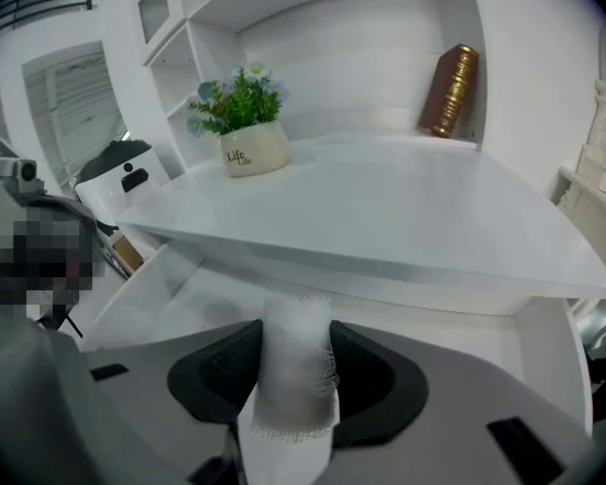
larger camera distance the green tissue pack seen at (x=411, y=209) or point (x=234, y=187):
can't see any green tissue pack
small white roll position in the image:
(x=295, y=367)
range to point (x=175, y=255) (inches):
9.9
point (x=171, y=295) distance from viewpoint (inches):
9.6
